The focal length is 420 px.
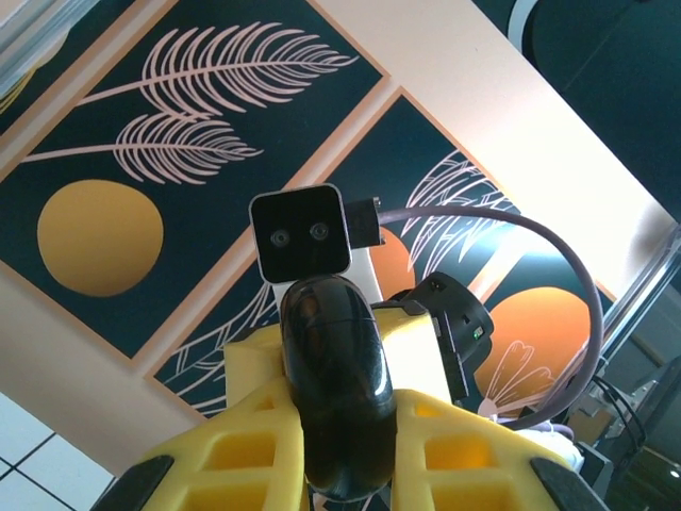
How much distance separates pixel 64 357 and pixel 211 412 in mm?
234

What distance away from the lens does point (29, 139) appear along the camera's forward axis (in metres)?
0.613

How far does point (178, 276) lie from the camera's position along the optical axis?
0.656 meters

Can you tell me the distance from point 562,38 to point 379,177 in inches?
34.14

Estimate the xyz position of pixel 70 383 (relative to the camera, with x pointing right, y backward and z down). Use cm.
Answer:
(-40.2, -62.6, 18.9)

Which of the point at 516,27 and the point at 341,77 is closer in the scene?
the point at 341,77

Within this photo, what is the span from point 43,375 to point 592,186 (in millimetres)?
988

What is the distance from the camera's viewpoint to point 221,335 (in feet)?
2.197

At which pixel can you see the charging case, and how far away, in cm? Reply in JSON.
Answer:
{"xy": [335, 394], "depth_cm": 7.6}

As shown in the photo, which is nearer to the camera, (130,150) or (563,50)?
(130,150)

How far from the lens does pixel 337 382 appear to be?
7.7 centimetres

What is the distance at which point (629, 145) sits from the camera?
1.230 m

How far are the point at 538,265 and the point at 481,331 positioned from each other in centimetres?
58.9

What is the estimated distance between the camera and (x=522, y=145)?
0.767 m

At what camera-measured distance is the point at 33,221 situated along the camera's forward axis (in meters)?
0.617

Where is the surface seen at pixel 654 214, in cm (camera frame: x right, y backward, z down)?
(62.4, -82.1, -8.5)

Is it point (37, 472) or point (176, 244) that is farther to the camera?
point (176, 244)

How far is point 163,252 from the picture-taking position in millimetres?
652
